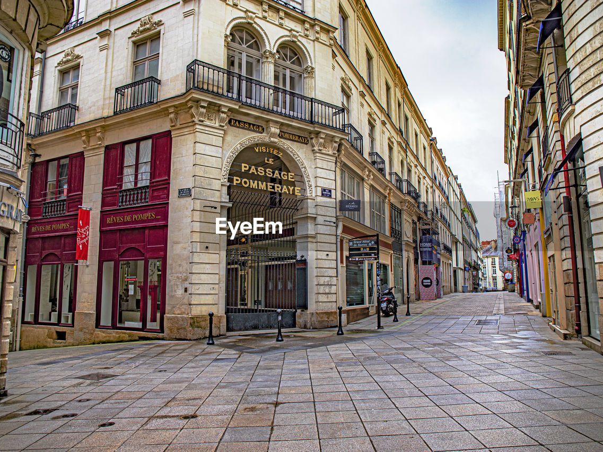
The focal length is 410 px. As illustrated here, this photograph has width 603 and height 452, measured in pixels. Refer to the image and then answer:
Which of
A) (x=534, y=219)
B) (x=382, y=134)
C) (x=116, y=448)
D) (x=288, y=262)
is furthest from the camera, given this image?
(x=382, y=134)

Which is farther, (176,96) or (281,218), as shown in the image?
(281,218)

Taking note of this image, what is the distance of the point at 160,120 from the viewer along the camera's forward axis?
46.5 feet

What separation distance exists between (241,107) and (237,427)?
11.3 metres

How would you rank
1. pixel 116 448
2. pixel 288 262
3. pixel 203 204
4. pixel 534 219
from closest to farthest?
pixel 116 448 < pixel 203 204 < pixel 288 262 < pixel 534 219

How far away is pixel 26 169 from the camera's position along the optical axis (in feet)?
56.4

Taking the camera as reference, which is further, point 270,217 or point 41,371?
point 270,217

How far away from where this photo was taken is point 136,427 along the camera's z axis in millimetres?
4847

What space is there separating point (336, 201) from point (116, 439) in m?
13.0

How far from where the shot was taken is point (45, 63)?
1821 cm

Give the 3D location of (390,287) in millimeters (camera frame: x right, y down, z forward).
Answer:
(4646, 3234, 21456)

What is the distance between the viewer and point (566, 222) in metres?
10.7

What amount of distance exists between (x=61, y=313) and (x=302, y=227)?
9.64 meters

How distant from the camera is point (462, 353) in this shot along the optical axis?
9221mm

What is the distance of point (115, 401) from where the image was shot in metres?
5.99

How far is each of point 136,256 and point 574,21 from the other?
14.0 m

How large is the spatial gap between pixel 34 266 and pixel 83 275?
323cm

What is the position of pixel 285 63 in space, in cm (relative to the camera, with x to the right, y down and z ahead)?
(-65, -641, 1619)

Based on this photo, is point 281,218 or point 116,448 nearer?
point 116,448

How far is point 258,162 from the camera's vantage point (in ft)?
54.3

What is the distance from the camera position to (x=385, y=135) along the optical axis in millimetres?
25237

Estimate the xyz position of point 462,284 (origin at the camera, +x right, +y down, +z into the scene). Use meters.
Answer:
(23.39, 8.56, 59.89)

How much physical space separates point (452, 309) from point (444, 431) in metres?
20.1
